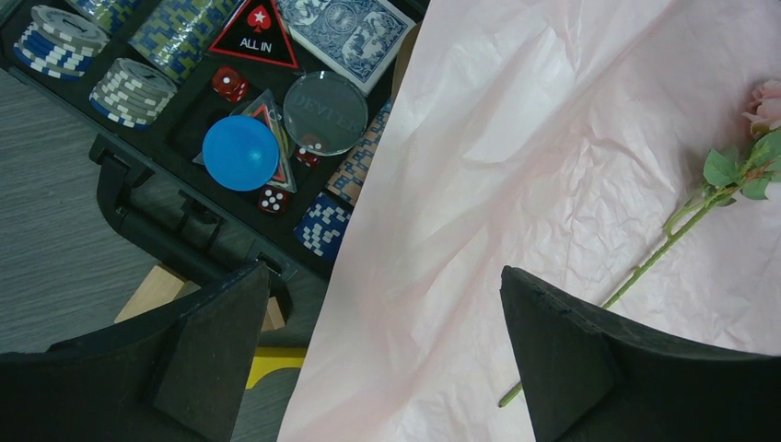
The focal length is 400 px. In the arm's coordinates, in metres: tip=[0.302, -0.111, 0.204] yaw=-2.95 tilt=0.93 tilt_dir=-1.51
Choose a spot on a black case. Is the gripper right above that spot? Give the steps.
Black case: at (158, 149)
Where the gripper would land: (363, 262)
Error right in the picture ≈ -0.129 m
Error up in the picture ≈ 0.072 m
Picture right, in the arm's axes = (cos(yaw), sin(yaw)) = (cos(-2.95), sin(-2.95)) = (-0.982, -0.190)
Picture up, in the arm's axes = (-sin(yaw), cos(yaw)) = (0.190, -0.982)
Move = error right × picture right + error up × picture up = -0.129 × (-0.982, -0.190) + 0.072 × (0.190, -0.982) = (0.140, -0.046) m
Target = tip + move = (0.302, -0.111) + (0.140, -0.046) = (0.442, -0.157) m
Length of the move = √(0.140² + (-0.046)²) = 0.147 m
Lined up (within 0.02 m)? 0.147 ≥ 0.02, so no
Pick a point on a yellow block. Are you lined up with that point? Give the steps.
Yellow block: at (272, 359)
Where the gripper would land: (363, 262)
Error right in the picture ≈ -0.059 m
Error up in the picture ≈ -0.079 m
Picture right, in the arm's axes = (cos(yaw), sin(yaw)) = (cos(-2.95), sin(-2.95)) = (-0.982, -0.190)
Picture up, in the arm's axes = (-sin(yaw), cos(yaw)) = (0.190, -0.982)
Move = error right × picture right + error up × picture up = -0.059 × (-0.982, -0.190) + (-0.079) × (0.190, -0.982) = (0.043, 0.089) m
Target = tip + move = (0.302, -0.111) + (0.043, 0.089) = (0.345, -0.022) m
Length of the move = √(0.043² + 0.089²) = 0.099 m
Lined up (within 0.02 m)? 0.099 ≥ 0.02, so no
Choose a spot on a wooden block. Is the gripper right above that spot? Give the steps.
Wooden block: at (161, 287)
Where the gripper would land: (363, 262)
Error right in the picture ≈ -0.137 m
Error up in the picture ≈ -0.022 m
Picture right, in the arm's axes = (cos(yaw), sin(yaw)) = (cos(-2.95), sin(-2.95)) = (-0.982, -0.190)
Picture up, in the arm's axes = (-sin(yaw), cos(yaw)) = (0.190, -0.982)
Move = error right × picture right + error up × picture up = -0.137 × (-0.982, -0.190) + (-0.022) × (0.190, -0.982) = (0.130, 0.048) m
Target = tip + move = (0.302, -0.111) + (0.130, 0.048) = (0.432, -0.063) m
Length of the move = √(0.130² + 0.048²) = 0.139 m
Lined up (within 0.02 m)? 0.139 ≥ 0.02, so no
